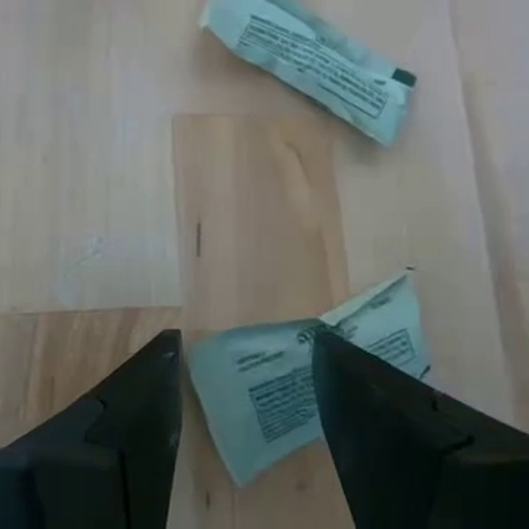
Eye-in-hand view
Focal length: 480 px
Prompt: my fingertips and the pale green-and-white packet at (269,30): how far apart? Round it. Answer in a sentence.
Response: The pale green-and-white packet at (269,30) lies roughly 8 cm from the fingertips.

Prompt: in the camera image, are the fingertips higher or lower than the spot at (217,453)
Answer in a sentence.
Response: The fingertips are higher in the camera image.

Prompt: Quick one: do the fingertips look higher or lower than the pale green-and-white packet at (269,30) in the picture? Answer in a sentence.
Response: The fingertips are lower in the picture.

